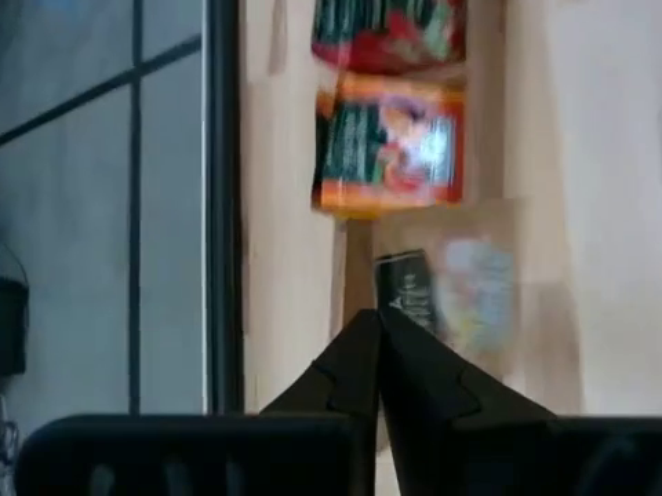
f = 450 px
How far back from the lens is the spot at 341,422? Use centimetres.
3.6
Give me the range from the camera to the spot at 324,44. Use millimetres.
232
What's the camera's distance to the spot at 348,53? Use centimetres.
22.6
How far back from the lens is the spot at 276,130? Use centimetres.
34.1
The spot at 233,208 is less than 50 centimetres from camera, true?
yes
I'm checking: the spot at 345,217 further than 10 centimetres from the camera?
yes
